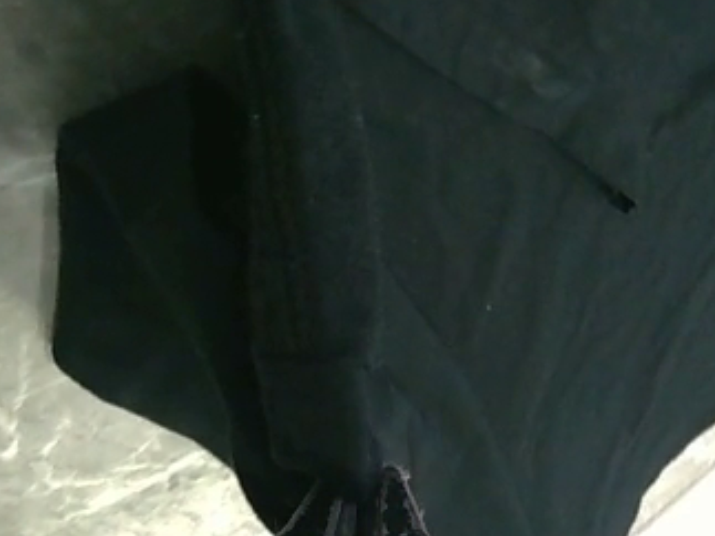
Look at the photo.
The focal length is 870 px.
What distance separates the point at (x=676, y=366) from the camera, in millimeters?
551 millimeters

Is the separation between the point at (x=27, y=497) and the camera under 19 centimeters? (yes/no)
no

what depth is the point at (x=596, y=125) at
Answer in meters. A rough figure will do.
0.32 meters

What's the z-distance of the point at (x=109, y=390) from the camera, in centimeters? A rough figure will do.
26 centimeters

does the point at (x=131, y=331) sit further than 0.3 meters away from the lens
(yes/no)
no

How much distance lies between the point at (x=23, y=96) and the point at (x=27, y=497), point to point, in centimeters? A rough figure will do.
13 centimeters

